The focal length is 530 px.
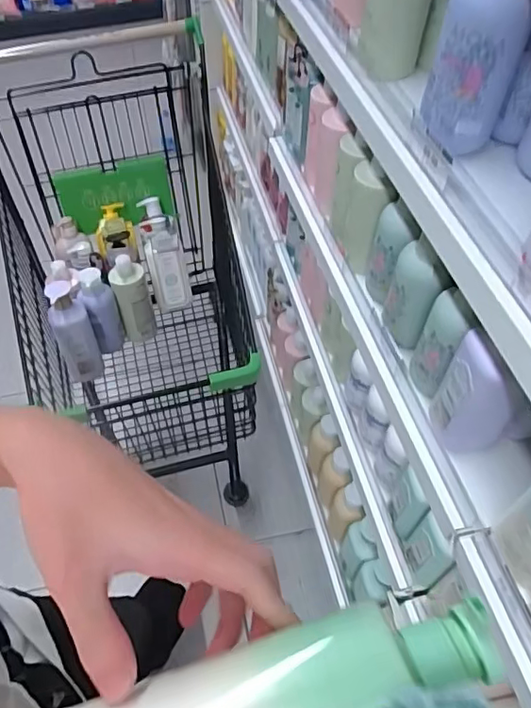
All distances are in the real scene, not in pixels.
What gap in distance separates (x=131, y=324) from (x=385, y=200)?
697 mm

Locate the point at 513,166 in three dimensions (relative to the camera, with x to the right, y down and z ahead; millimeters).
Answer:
(277, -212, 613)

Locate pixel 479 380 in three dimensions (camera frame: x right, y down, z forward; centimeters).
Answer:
(23.3, 2.8, 60.7)

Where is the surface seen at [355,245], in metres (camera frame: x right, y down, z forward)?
(0.145, -0.180, 0.885)

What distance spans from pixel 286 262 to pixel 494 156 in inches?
31.51

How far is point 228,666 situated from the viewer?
0.242 metres

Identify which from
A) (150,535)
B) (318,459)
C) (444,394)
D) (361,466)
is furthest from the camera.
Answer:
(318,459)

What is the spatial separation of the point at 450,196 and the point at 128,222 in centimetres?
83.6

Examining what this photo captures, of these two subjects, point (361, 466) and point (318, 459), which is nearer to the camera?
point (361, 466)

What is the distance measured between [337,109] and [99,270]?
62.7 centimetres

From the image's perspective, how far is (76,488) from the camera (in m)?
0.260

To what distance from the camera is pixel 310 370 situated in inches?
51.30

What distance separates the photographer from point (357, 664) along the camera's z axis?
0.238 metres

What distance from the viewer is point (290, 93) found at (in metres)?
0.993

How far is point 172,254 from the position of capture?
1.221m

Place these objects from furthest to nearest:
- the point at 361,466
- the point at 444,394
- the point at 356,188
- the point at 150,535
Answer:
the point at 361,466, the point at 356,188, the point at 444,394, the point at 150,535

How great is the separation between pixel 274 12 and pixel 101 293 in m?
0.691

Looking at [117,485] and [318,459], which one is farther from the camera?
[318,459]

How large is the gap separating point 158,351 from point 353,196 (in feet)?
2.128

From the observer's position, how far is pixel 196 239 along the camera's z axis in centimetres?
133.0

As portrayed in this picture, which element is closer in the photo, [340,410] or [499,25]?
[499,25]

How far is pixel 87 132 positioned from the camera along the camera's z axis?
3.638 ft

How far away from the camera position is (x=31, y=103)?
1.037 meters
